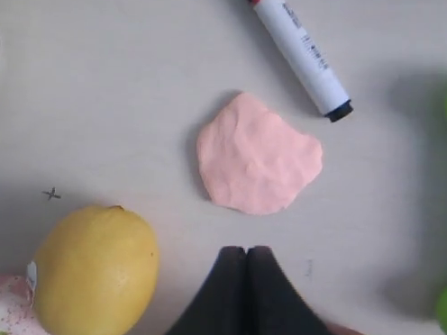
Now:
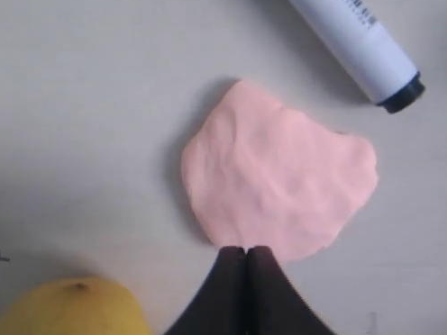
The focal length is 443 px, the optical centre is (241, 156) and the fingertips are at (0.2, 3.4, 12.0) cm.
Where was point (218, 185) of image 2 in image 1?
[220, 155]
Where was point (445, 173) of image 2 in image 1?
[364, 167]
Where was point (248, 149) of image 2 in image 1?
[243, 134]
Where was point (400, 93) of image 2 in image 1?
[337, 109]
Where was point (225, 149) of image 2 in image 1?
[229, 133]
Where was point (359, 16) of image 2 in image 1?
[318, 63]
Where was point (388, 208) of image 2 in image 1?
[327, 185]
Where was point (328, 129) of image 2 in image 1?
[294, 128]
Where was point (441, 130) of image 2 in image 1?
[362, 139]
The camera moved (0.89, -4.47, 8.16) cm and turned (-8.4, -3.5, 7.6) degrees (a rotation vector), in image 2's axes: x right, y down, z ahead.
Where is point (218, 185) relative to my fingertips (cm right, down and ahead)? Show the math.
Same point in image 1: (220, 155)
Lens distortion: small
With the camera's turn undone = (220, 155) rotated by (8.4, 3.5, -7.6) degrees = (243, 91)
Parallax in y = 91 - 185 = -94 px
Pixels from centre = 91 - 156 = -65 px
Depth = (focal length × move down - pixels from centre × move ahead) / parallax = (443 × (-4.47) - (-65) × 8.16) / (-94) = (-1980.21 - (-530.4)) / (-94) = -1449.81 / (-94) = 15.4 cm
Right of the camera = (x - centre x) × depth / focal length = (218 - 241) × 15.4 / 443 = -0.8 cm
Down from the camera = (y - centre y) × depth / focal length = (185 - 156) × 15.4 / 443 = 1.0 cm
Offset = (right, down, depth) - fingertips = (-0.8, 1.0, 15.4) - (0.2, 3.4, 12.0) = (-1.0, -2.4, 3.4) cm
Between the fingers? no
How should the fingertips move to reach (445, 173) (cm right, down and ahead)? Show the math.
Same point in image 1: (364, 167)
Lens distortion: small
With the camera's turn undone = (364, 167) rotated by (8.4, 3.5, -7.6) degrees = (391, 83)
Parallax in y = 83 - 173 = -90 px
Pixels from centre = 83 - 156 = -73 px
Depth = (focal length × move down - pixels from centre × move ahead) / parallax = (443 × (-4.47) - (-73) × 8.16) / (-90) = (-1980.21 - (-595.68)) / (-90) = -1384.53 / (-90) = 15.4 cm
Right of the camera = (x - centre x) × depth / focal length = (445 - 241) × 15.4 / 443 = 7.1 cm
Down from the camera = (y - centre y) × depth / focal length = (173 - 156) × 15.4 / 443 = 0.6 cm
Offset = (right, down, depth) - fingertips = (7.1, 0.6, 15.4) - (0.2, 3.4, 12.0) = (6.9, -2.8, 3.4) cm
Between the fingers? no
